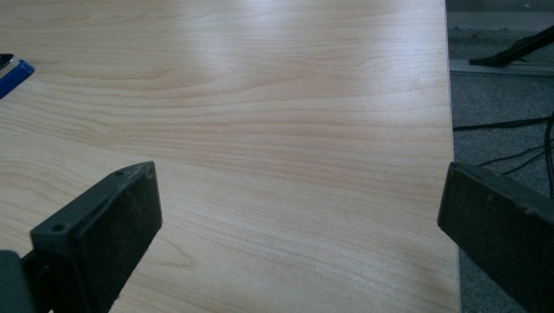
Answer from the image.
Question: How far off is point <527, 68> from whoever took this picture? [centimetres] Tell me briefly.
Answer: The picture puts point <527, 68> at a depth of 117.4 centimetres.

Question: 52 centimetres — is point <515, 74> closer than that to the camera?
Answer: no

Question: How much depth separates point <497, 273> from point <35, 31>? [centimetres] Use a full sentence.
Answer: Behind point <497, 273>, at a greater camera distance, sits point <35, 31>, by 27.2 centimetres.

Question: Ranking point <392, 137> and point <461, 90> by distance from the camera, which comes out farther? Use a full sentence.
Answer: Of the pair point <392, 137> and point <461, 90>, the one farther out is point <461, 90>.

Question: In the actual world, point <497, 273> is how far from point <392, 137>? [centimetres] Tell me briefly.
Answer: Point <497, 273> and point <392, 137> are 8.7 centimetres apart.

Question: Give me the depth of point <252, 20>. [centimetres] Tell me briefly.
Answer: The distance between the lens and point <252, 20> is 26.4 centimetres.

